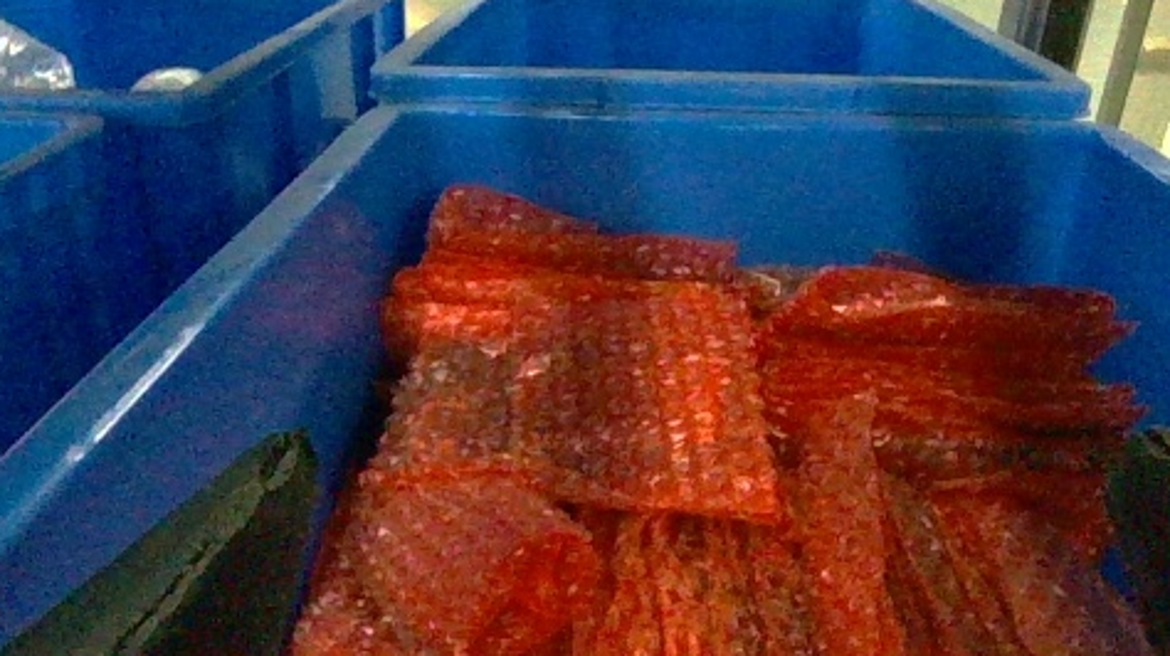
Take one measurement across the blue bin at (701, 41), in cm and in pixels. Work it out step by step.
Actual size ≈ 35.6 cm
Edges: (419, 36), (1021, 48)
Size in pixels = sqrt((1021 - 419)^2 + (48 - 36)^2) = 602 px
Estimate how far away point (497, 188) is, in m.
0.488
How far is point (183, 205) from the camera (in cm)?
51.5
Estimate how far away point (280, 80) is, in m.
0.607
